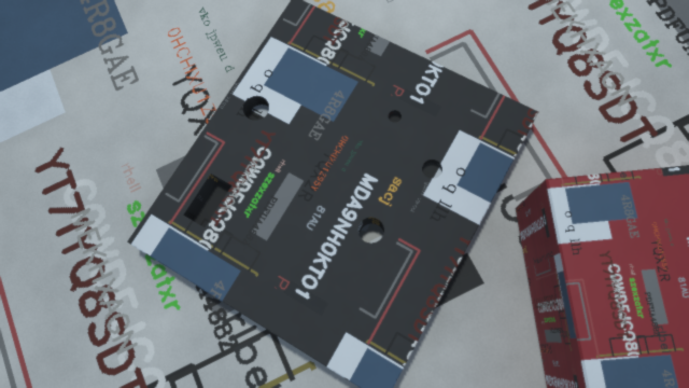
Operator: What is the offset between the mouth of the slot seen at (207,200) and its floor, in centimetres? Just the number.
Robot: 1.2
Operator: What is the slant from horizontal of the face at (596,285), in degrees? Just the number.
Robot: 0
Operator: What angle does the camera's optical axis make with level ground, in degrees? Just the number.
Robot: 74
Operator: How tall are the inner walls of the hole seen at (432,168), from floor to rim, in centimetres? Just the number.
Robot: 0.5
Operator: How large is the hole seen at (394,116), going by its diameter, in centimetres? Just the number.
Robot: 0.7
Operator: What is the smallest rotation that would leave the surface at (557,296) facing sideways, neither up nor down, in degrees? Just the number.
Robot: 0
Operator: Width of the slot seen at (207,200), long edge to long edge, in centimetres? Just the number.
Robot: 1.3
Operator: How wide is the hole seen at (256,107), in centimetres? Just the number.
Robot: 1.4
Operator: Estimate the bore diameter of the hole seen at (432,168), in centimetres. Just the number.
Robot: 1.0
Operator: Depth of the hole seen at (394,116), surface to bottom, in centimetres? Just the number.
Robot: 0.5
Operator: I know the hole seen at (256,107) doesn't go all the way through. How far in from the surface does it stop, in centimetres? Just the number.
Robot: 1.1
